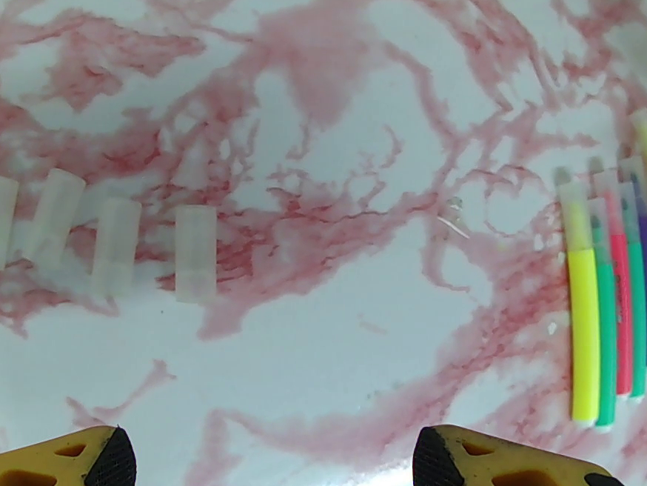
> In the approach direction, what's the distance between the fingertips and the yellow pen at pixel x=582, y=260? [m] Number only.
0.11
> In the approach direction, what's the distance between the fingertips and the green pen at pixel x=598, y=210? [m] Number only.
0.13
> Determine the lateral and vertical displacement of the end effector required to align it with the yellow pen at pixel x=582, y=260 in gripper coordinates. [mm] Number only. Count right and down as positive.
168, 40
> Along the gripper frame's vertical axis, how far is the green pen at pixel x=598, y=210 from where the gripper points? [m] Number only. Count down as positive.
0.02
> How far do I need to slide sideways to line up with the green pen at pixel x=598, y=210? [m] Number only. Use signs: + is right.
0.18
